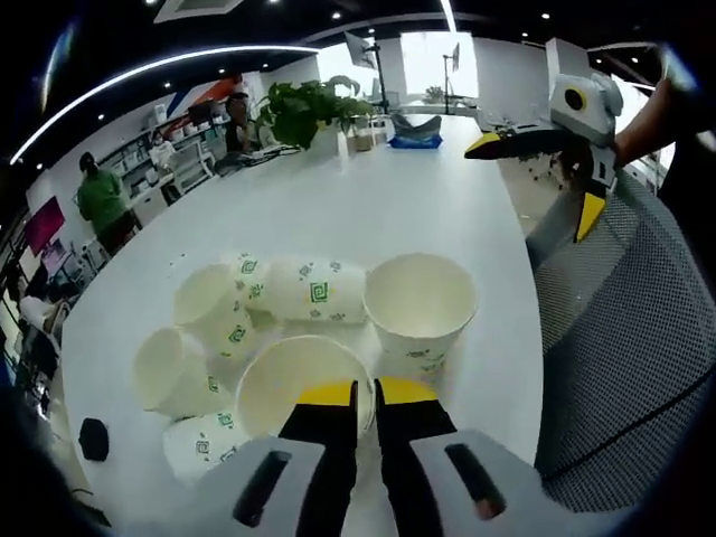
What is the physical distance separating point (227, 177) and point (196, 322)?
92.3cm

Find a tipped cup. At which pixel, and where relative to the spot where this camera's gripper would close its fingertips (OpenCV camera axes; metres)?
[314, 293], offset (-0.039, -0.028, 0.073)

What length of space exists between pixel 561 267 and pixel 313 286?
0.302m

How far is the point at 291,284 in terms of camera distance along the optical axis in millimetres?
198

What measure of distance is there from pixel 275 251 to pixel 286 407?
0.274m

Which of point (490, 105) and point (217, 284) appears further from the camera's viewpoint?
point (490, 105)

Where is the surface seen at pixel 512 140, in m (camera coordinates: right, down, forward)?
(0.165, -0.140, 0.194)

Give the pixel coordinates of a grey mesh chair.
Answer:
[627,337]

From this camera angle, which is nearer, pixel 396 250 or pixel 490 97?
pixel 396 250

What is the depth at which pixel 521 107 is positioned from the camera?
10.763 feet

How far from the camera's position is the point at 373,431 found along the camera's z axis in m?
0.149

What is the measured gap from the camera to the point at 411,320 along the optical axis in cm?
16.5

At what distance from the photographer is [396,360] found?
19.5 cm

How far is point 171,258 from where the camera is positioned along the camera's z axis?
394 mm

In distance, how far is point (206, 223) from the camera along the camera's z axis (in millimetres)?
493

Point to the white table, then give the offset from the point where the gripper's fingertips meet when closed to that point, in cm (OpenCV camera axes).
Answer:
(369, 201), offset (1.4, -17.2, 30.4)

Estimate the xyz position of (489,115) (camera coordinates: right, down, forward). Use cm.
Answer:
(271.9, -327.8, 378.3)

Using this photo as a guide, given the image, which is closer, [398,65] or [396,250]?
[396,250]

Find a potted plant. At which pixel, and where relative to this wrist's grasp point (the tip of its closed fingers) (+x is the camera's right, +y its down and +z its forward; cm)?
(302,106), offset (-17.7, -52.3, 43.7)

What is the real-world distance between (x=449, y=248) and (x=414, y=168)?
332 mm

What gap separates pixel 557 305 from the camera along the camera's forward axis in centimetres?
21.4
